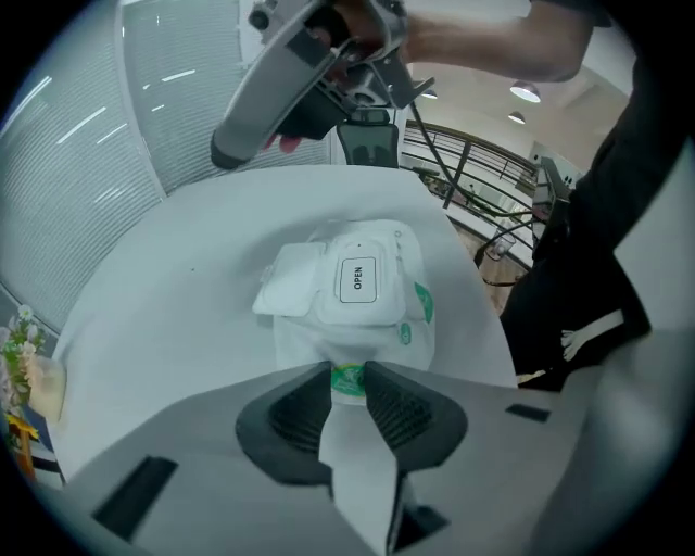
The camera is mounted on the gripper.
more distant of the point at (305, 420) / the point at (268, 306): the point at (268, 306)
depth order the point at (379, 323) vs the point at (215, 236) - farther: the point at (215, 236)
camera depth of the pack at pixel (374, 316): 5.0 in
